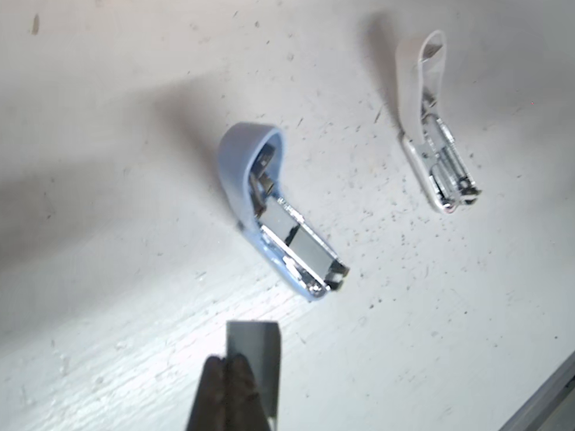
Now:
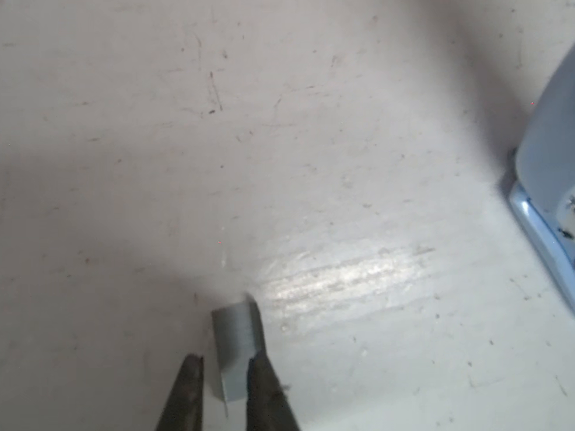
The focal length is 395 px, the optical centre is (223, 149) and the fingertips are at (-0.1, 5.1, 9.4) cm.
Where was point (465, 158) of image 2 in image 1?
[215, 213]
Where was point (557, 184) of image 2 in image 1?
[252, 220]
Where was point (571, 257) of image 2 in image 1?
[280, 258]
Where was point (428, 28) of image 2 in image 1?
[179, 143]
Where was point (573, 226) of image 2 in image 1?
[271, 241]
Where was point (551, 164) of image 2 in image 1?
[243, 212]
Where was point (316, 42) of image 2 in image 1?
[111, 162]
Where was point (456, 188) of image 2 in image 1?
[213, 232]
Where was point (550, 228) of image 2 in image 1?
[265, 244]
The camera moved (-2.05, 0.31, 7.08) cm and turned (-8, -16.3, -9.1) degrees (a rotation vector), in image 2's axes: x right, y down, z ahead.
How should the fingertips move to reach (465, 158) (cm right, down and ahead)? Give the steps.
Match in image 1: (215, 213)
Lens distortion: small
With the camera's turn undone = (215, 213) rotated by (8, 16.3, 9.1) degrees = (323, 165)
Disparity in x = 323 − 465 = -142 px
Pixels from centre = 323 − 223 = 100 px
Depth = (focal length × move right − pixels from centre × move ahead) ÷ disparity = (395 × (-2.05) − 100 × 7.08) ÷ (-142) = (-809.75 − 708) ÷ (-142) = -1517.75 ÷ (-142) = 10.7 cm
Right of the camera = (x − centre x) × depth ÷ focal length = (465 − 223) × 10.7 ÷ 395 = 6.6 cm
Down from the camera = (y − centre y) × depth ÷ focal length = (158 − 149) × 10.7 ÷ 395 = 0.2 cm
From the fingertips = (right, down, depth) − fingertips = (6.6, 0.2, 10.7) − (-0.1, 5.1, 9.4) = (6.7, -4.9, 1.3) cm
If I closed now, would that point be between the fingertips? no
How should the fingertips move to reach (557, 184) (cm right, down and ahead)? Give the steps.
Match in image 1: (252, 220)
Lens distortion: small
With the camera's turn undone = (252, 220) rotated by (8, 16.3, 9.1) degrees = (361, 180)
Disparity in x = 361 − 557 = -196 px
Pixels from centre = 361 − 223 = 138 px
Depth = (focal length × move right − pixels from centre × move ahead) ÷ disparity = (395 × (-2.05) − 138 × 7.08) ÷ (-196) = (-809.75 − 977.04) ÷ (-196) = -1786.79 ÷ (-196) = 9.1 cm
Right of the camera = (x − centre x) × depth ÷ focal length = (557 − 223) × 9.1 ÷ 395 = 7.7 cm
Down from the camera = (y − centre y) × depth ÷ focal length = (184 − 149) × 9.1 ÷ 395 = 0.8 cm
From the fingertips = (right, down, depth) − fingertips = (7.7, 0.8, 9.1) − (-0.1, 5.1, 9.4) = (7.8, -4.3, -0.3) cm
If I closed now, would that point be between the fingertips? no
